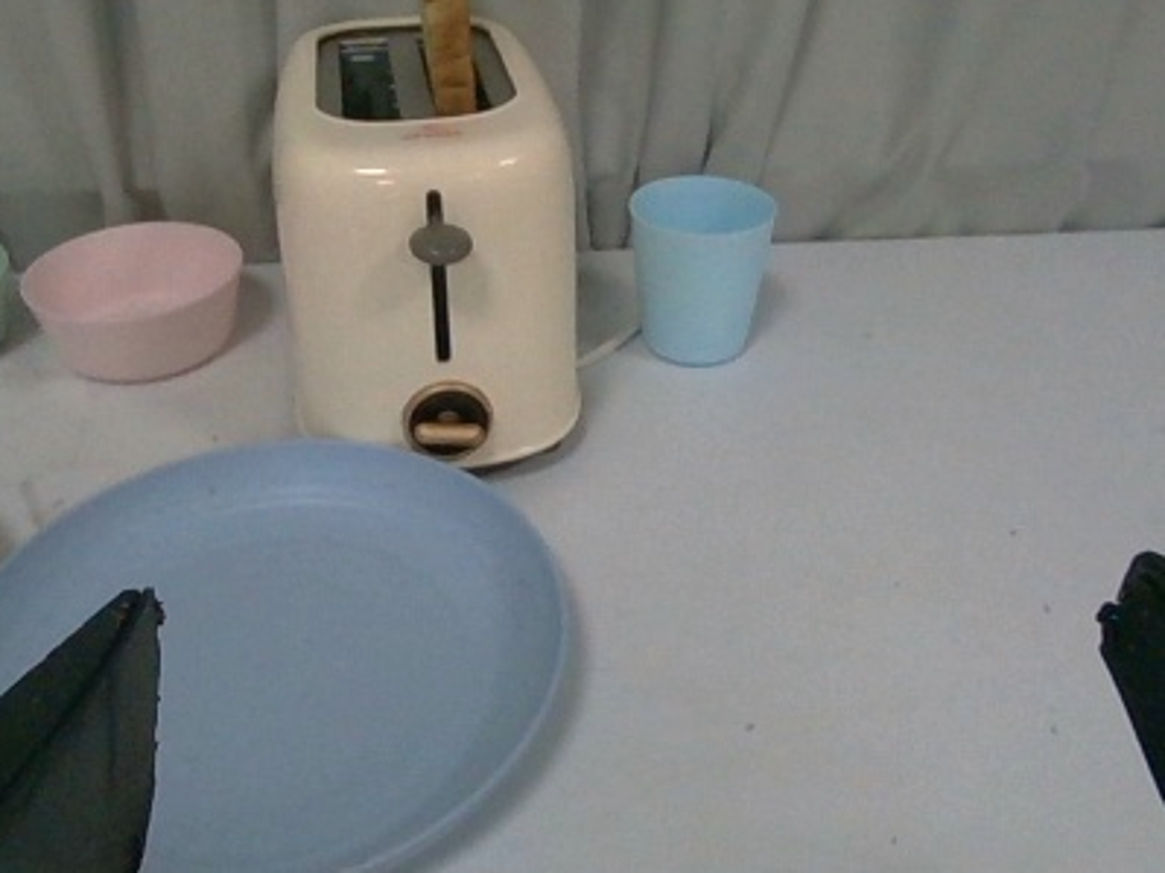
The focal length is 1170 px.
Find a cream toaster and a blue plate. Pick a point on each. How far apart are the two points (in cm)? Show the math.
Cream toaster: at (424, 220), depth ~ 47.2 cm
Blue plate: at (366, 614), depth ~ 46.9 cm
Gap across the image ~ 16.1 cm
Depth gap = 47.2 - 46.9 = 0.3 cm
Straight-line distance = sqrt(gap across the image**2 + depth gap**2) = sqrt(16.1**2 + 0.3**2) = 16.1 cm
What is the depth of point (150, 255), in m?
0.69
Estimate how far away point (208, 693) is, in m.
0.43
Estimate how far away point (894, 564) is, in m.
0.49
